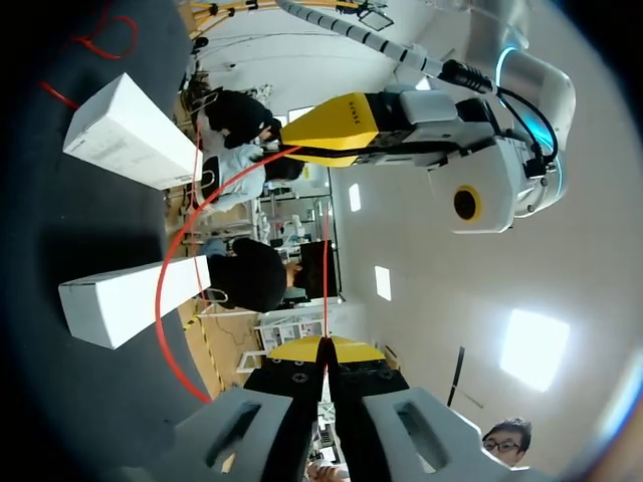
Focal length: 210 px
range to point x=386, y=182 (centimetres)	327.7
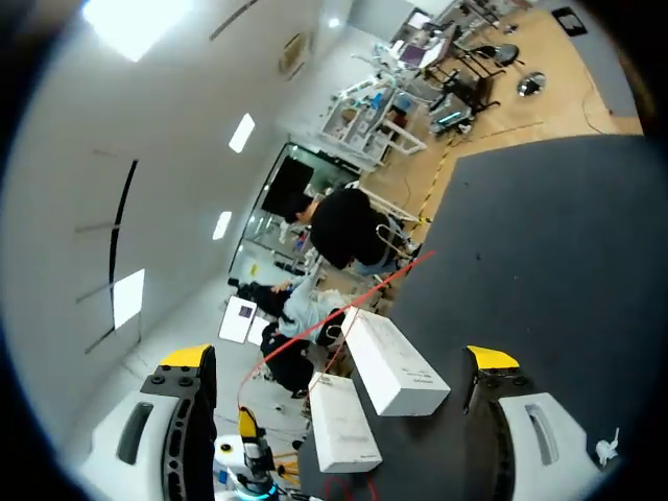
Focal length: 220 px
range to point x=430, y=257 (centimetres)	48.0
